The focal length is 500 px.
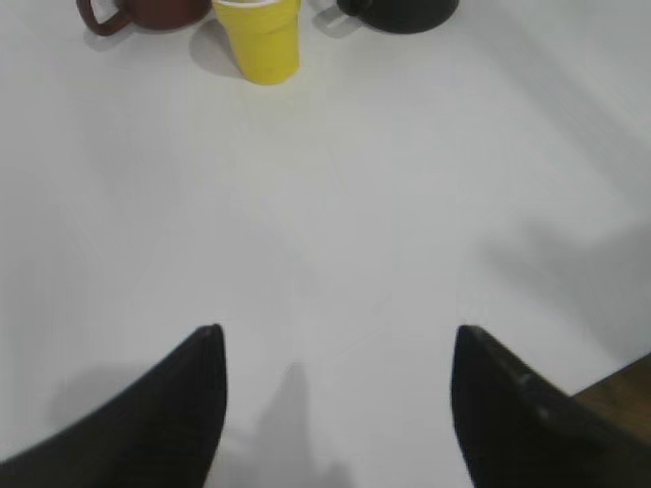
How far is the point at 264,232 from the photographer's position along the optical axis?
0.312 meters

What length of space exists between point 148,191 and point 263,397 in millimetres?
159

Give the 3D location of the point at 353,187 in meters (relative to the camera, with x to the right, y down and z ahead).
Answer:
(0.018, -0.026, 0.326)

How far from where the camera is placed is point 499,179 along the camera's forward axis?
32.3 cm

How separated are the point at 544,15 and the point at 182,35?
0.963 feet

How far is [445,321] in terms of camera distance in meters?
0.276

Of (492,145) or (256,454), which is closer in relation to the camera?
(256,454)

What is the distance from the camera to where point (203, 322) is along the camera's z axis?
284mm

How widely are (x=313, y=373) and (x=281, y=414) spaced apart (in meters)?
0.026

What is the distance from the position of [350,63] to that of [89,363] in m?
0.274

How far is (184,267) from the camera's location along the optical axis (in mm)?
303

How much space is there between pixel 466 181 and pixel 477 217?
0.090ft

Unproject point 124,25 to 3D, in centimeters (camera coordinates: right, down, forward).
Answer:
(-16.3, -16.4, 41.1)

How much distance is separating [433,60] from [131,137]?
0.231 m

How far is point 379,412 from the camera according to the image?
0.254 metres

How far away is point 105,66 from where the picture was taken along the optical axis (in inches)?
15.83

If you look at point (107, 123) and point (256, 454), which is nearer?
point (256, 454)

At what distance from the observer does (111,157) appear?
35.2 cm

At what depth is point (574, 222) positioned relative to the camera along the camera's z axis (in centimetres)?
30.4

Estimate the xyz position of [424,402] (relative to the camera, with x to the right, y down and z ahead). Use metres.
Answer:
(0.050, 0.089, 0.255)
